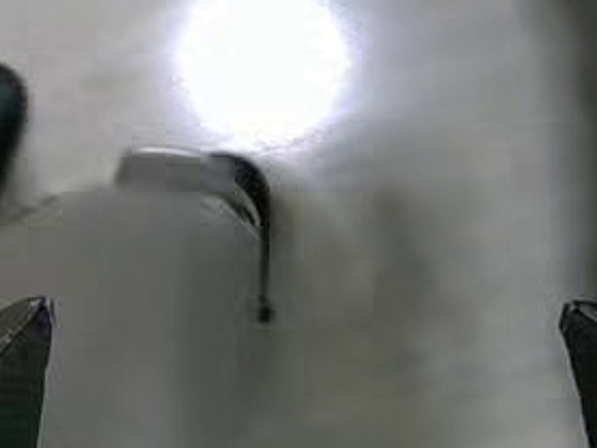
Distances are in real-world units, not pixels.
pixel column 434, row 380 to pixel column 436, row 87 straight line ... 0.213 m.
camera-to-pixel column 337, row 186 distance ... 0.648 m.
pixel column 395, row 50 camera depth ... 0.633 m.
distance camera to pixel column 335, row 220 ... 0.654 m.
